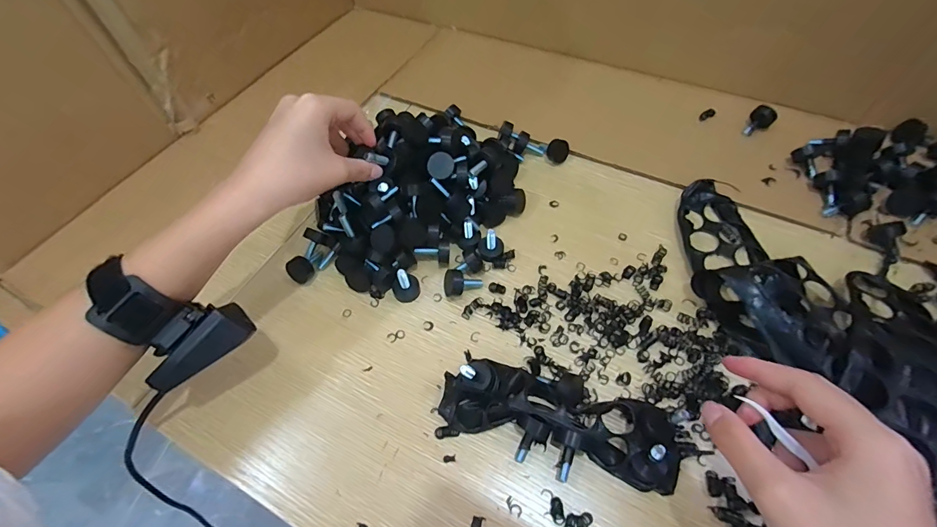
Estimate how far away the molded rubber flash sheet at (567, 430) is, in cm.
30.8
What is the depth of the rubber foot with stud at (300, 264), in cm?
39.8
